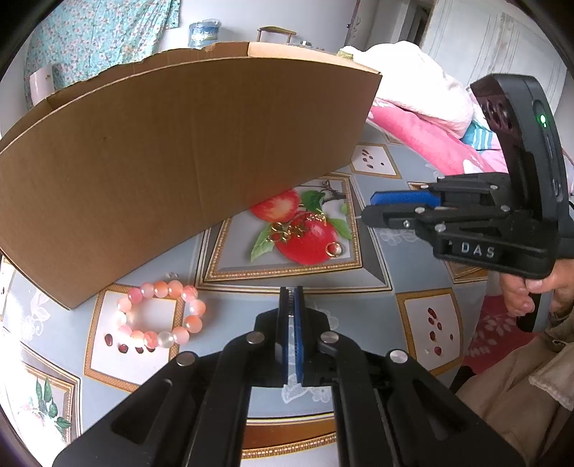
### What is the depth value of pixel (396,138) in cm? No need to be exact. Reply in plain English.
Estimated at 29 cm.

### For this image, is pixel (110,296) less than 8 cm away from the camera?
No

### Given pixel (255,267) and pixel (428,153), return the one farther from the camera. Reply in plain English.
I'd go with pixel (428,153).

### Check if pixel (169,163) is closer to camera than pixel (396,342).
Yes

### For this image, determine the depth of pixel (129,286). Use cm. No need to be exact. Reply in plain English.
It's 12 cm away.

